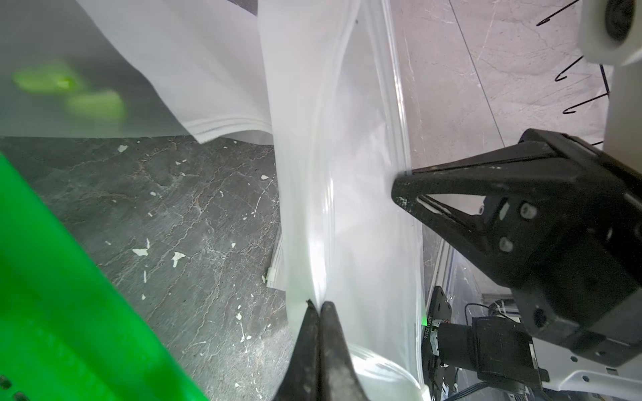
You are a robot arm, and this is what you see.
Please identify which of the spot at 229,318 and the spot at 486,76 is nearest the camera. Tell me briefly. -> The spot at 229,318 is nearer.
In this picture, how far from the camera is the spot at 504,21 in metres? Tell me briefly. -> Maybe 0.416 m.
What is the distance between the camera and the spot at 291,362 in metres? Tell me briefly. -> Looks like 0.066 m.
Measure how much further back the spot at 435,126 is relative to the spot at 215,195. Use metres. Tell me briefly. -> 0.343 m.
